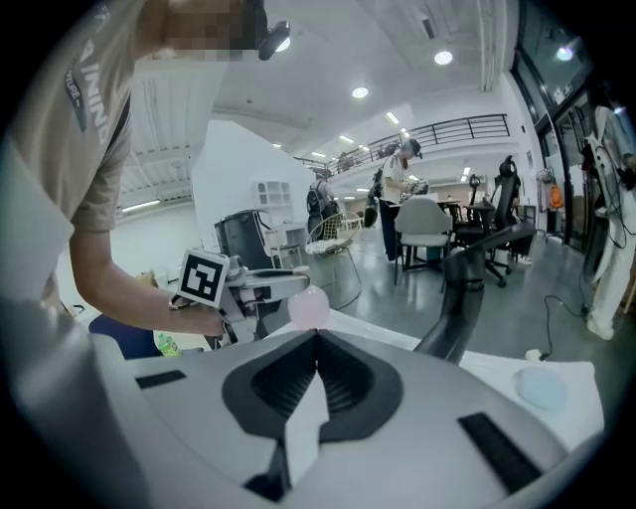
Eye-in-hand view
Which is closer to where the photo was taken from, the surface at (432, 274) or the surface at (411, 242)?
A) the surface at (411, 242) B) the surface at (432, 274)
A
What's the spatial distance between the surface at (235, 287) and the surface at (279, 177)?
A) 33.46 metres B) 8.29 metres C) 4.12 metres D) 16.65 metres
C
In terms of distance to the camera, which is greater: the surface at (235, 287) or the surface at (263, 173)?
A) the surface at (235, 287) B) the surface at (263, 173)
B
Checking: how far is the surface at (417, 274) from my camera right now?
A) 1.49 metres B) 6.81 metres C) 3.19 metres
A
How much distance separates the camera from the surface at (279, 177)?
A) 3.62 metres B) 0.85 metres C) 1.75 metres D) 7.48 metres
A
